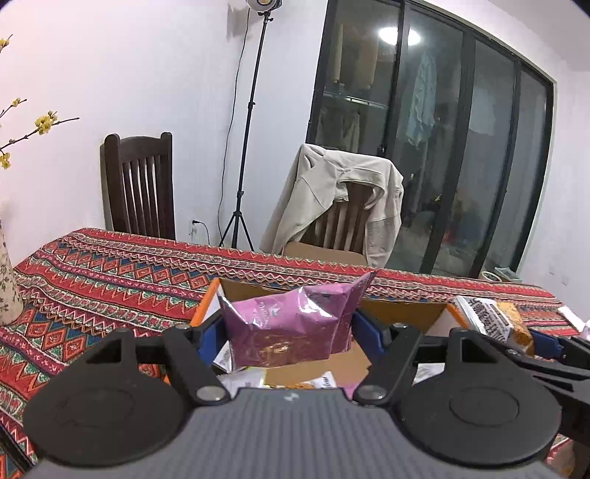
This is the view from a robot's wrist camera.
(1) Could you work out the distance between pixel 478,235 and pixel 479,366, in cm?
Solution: 254.2 cm
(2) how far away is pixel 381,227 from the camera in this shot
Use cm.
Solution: 119.5 cm
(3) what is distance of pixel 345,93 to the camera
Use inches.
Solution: 68.2 in
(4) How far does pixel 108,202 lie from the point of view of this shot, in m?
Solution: 0.653 m
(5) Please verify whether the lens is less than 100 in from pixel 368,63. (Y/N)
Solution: Y
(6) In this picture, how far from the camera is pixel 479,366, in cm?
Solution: 6.0 cm
